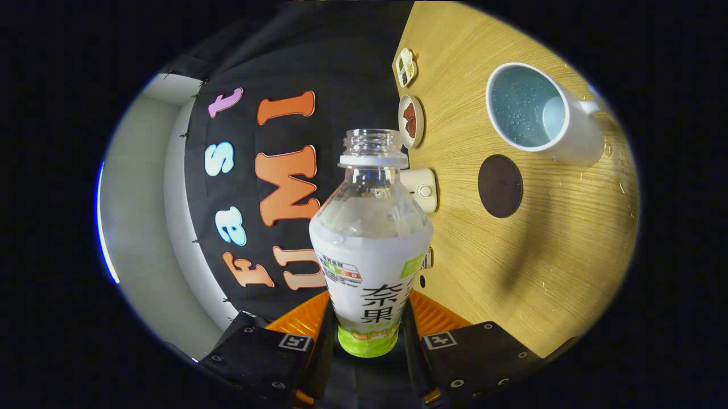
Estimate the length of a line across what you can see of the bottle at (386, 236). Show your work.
Physical size ≈ 5.6 cm
Opposite edges: (317, 256), (432, 224)
Size in the image = √((432 - 317)² + (256 - 224)²) = 119 px
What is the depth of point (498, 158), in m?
0.197
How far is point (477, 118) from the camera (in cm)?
21.3
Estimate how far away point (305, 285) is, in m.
0.806
